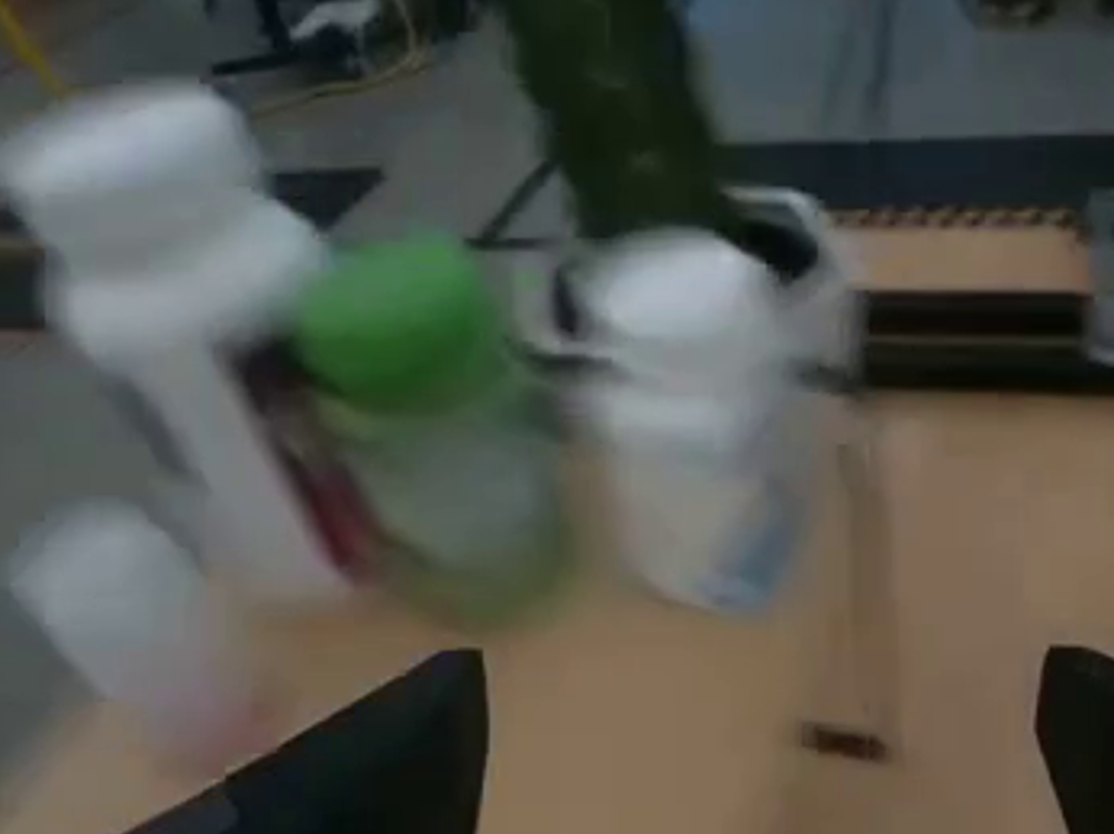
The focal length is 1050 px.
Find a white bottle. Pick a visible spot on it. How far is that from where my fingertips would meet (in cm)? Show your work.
Where the fingertips would meet: at (768, 701), depth ~ 11.0 cm
White bottle: at (188, 255), depth ~ 22.3 cm
Ahead = object depth - fingertip depth = 22.3 - 11.0 = 11.3 cm
Right of the fingertips ~ -11.4 cm
Down from the fingertips ~ -7.5 cm
Distance = sqrt(ahead**2 + right**2 + down**2) = sqrt(11.3**2 + (-11.4)**2 + (-7.5)**2) = 17.7 cm
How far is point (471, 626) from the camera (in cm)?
26.9
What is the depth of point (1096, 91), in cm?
253.5
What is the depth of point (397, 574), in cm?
28.2
